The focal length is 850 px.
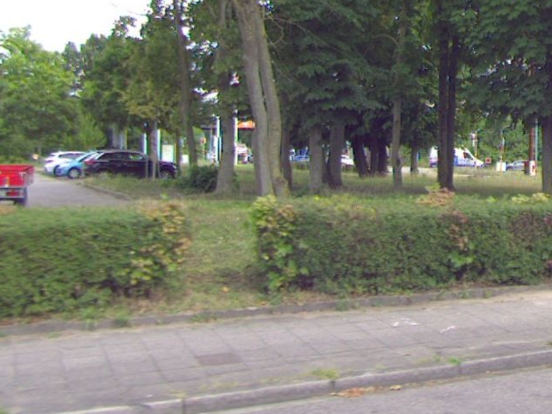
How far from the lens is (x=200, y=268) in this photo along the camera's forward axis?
9.93m

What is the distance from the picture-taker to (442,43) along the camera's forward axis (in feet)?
114

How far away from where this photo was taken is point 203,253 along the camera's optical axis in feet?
36.1

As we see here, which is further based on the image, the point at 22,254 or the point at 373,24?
the point at 373,24

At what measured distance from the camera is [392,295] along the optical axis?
8.67 meters

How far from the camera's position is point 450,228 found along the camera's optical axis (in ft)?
29.0

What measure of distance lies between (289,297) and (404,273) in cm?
121

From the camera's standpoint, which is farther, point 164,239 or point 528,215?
point 528,215

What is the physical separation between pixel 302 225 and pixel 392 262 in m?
1.12

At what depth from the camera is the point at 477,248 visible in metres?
9.02

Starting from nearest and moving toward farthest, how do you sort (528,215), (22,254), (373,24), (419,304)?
(22,254), (419,304), (528,215), (373,24)

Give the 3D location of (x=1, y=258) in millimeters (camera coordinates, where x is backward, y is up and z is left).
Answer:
(-7772, -386, 2149)

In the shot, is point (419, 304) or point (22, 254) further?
point (419, 304)

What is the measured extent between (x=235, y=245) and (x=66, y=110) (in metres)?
73.7

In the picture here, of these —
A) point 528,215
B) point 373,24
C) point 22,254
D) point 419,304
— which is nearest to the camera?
point 22,254

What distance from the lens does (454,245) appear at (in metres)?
8.94

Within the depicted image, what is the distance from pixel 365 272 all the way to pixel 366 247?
0.46 meters

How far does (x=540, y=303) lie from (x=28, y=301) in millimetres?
4656

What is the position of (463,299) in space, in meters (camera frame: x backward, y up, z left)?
(-8.50, -0.92, -1.88)

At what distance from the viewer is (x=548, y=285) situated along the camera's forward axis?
902 centimetres

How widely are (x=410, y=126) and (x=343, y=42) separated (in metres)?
23.8

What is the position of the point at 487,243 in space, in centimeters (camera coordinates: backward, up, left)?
(-898, -40, -226)

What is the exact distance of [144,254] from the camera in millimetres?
8247
